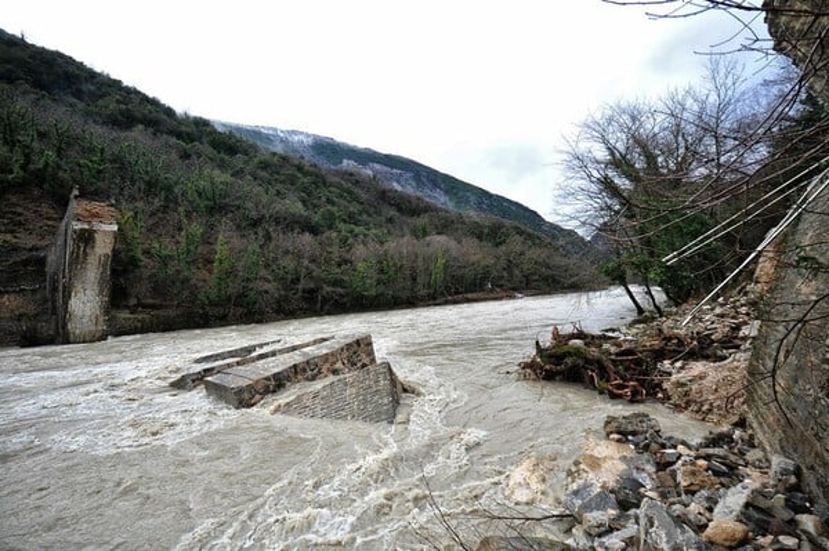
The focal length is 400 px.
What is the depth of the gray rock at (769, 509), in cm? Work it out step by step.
Edges: (751, 498), (793, 517)
Real size ≈ 29.0 cm
Size in the image = √((793 − 751)² + (517 − 498)²) = 46 px
Depth = focal length × real size / size in the image = 400 × 29.0 / 46 = 252.2 cm
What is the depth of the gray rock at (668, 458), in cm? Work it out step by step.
Edges: (657, 455), (681, 455)
Real size ≈ 22.1 cm
Size in the image = 681 − 657 = 24 px
Depth = focal length × real size / size in the image = 400 × 22.1 / 24 = 368.3 cm
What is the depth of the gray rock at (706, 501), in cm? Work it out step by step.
Edges: (692, 500), (719, 500)
Real size ≈ 18.9 cm
Size in the image = 719 − 692 = 27 px
Depth = focal length × real size / size in the image = 400 × 18.9 / 27 = 280.0 cm
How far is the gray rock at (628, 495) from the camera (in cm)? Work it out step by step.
Edges: (627, 476), (627, 510)
Real size ≈ 26.0 cm
Size in the image = 510 − 476 = 34 px
Depth = focal length × real size / size in the image = 400 × 26.0 / 34 = 305.9 cm
